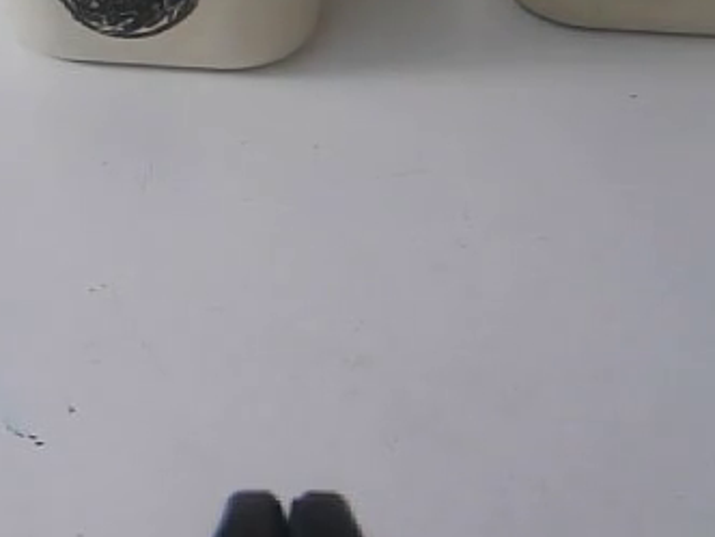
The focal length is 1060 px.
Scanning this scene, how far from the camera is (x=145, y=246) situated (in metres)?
0.398

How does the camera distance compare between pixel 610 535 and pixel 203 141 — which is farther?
pixel 203 141

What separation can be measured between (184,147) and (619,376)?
0.676 ft

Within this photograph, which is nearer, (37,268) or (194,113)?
(37,268)

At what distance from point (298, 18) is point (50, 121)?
0.413ft

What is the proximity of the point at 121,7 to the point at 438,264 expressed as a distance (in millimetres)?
194

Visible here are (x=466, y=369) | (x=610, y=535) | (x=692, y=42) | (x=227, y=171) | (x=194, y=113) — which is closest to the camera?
(x=610, y=535)

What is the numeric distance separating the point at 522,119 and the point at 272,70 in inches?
4.76

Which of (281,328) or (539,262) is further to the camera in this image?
(539,262)

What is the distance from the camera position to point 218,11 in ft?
1.562

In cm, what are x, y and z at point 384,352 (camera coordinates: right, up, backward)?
(0.9, -2.8, -36.0)

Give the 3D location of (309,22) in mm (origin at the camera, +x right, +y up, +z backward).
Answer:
(-24, 118, -512)

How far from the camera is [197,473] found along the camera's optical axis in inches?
12.32

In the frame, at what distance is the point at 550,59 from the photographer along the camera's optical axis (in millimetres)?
534

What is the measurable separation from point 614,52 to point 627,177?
0.363ft

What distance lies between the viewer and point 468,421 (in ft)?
1.108

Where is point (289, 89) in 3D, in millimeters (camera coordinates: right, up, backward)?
(-32, 84, -498)

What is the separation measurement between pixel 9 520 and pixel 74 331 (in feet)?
0.265

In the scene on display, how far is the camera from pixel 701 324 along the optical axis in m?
0.383

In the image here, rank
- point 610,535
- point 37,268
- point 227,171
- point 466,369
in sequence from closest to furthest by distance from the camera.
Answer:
point 610,535, point 466,369, point 37,268, point 227,171

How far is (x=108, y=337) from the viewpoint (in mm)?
357

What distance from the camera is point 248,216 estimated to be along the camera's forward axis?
417 millimetres

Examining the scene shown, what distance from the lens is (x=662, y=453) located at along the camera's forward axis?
0.333 m
